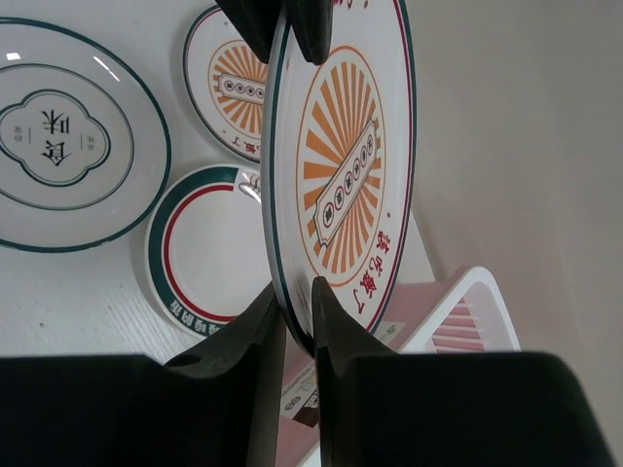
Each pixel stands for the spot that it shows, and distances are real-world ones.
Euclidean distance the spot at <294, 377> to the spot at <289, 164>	0.326 m
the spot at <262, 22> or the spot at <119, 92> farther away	the spot at <119, 92>
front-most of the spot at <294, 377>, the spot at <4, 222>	the spot at <4, 222>
